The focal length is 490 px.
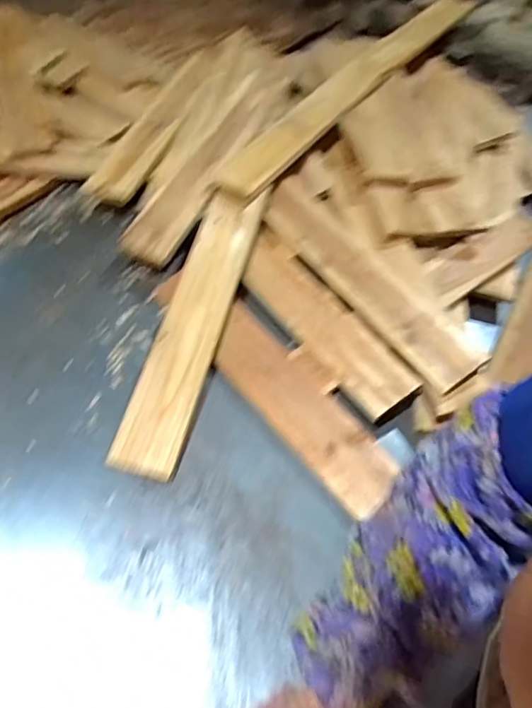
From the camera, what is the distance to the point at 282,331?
2.351 ft

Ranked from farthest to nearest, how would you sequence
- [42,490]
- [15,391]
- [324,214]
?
[324,214] → [15,391] → [42,490]

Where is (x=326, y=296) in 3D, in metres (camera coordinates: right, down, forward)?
(0.088, -0.083, 0.713)

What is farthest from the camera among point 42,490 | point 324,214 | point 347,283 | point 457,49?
point 457,49

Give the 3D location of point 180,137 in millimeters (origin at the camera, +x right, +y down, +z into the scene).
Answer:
(-141, -357, 812)

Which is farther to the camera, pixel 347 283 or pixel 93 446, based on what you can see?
pixel 347 283

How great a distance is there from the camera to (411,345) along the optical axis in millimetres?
654

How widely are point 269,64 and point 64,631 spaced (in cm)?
111.5

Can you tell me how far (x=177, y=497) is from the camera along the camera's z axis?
57.4 centimetres

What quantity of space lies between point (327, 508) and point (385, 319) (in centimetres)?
26.9

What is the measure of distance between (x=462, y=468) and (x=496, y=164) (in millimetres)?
786

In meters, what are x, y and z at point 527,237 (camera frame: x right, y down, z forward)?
(0.411, -0.183, 0.774)

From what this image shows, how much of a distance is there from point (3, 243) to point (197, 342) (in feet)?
1.175

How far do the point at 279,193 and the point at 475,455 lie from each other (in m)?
0.585

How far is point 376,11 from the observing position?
4.381 ft

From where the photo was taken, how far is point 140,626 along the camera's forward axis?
1.654 ft

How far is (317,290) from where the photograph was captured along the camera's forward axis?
2.369 ft

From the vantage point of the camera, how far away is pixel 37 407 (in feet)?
2.032

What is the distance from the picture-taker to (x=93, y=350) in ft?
2.213

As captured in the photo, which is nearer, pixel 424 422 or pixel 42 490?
pixel 42 490

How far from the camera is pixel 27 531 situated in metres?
0.537

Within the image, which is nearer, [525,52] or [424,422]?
[424,422]

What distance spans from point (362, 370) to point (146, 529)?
33.0cm
